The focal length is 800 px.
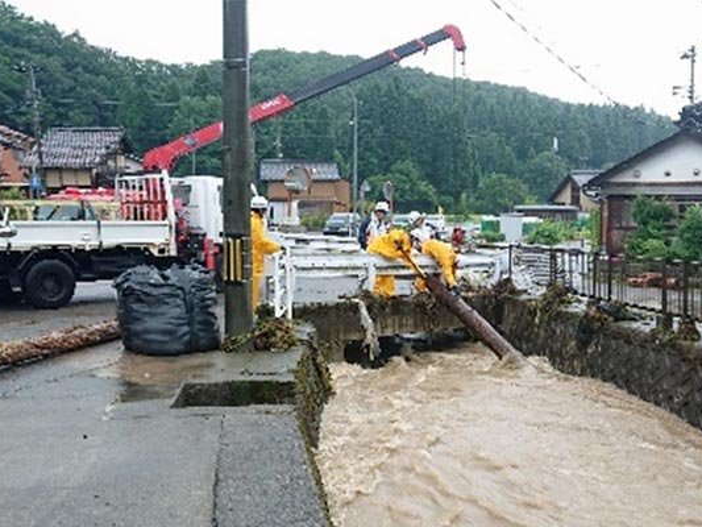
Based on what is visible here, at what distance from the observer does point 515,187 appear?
6449 cm

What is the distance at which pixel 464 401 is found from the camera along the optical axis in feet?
32.4

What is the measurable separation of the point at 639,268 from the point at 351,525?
21.6 feet

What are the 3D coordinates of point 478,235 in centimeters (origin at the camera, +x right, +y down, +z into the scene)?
(571, -127, 3570)

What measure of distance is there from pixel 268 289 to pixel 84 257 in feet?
11.6

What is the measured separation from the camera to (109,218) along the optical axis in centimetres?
1403

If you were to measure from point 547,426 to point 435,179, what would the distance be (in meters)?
54.9

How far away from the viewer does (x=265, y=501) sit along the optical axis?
4.15m

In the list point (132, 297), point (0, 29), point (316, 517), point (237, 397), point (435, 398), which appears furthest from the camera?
point (0, 29)

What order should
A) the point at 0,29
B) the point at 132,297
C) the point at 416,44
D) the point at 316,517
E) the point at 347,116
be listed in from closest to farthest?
the point at 316,517 < the point at 132,297 < the point at 416,44 < the point at 0,29 < the point at 347,116

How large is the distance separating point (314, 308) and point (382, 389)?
1778 mm

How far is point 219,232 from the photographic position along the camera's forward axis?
1481 centimetres

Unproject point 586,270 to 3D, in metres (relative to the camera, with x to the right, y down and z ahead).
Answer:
(3.51, 0.11, 11.88)

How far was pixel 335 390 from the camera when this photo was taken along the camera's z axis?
9.88 m

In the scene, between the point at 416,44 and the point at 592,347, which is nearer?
the point at 592,347

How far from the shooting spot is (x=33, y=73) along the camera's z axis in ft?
118

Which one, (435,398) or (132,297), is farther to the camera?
(435,398)

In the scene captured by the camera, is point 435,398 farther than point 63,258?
No

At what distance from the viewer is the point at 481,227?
4159 centimetres

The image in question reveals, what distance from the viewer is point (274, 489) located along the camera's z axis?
432cm

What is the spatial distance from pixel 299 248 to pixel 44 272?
4.01 m

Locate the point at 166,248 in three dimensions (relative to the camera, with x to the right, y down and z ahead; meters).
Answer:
(-2.99, -0.25, 13.06)

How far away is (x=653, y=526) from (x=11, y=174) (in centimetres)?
4472
